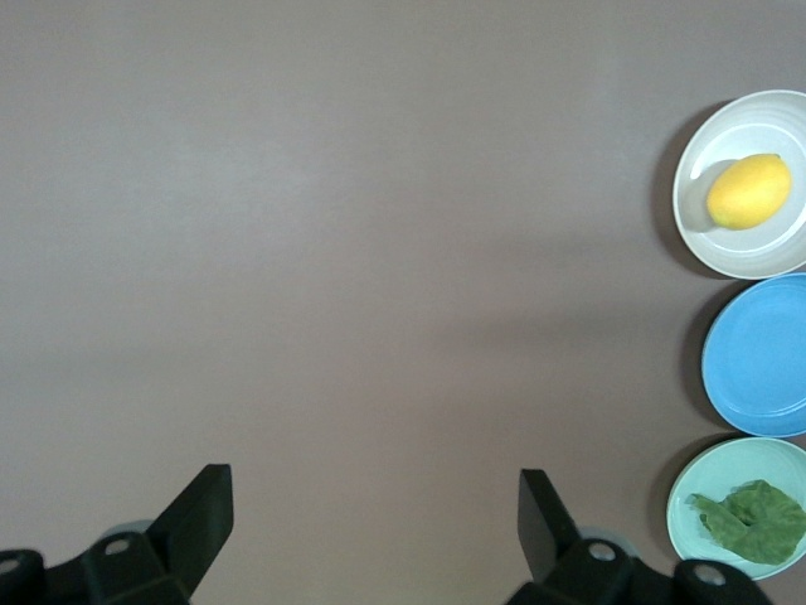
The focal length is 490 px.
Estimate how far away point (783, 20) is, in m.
0.51
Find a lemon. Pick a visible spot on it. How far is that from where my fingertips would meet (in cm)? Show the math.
Where the fingertips would meet: at (376, 492), depth: about 16.4 cm
Lemon: at (751, 189), depth: about 48.2 cm
Ahead = object depth - fingertip depth = 48.2 - 16.4 = 31.8 cm
Right of the fingertips: about 35.4 cm
Down from the fingertips: about -18.0 cm
Straight-line distance = sqrt(ahead^2 + right^2 + down^2) = sqrt(31.8^2 + 35.4^2 + (-18.0)^2) = 50.9 cm
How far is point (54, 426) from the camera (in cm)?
58.2
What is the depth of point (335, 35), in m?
0.51
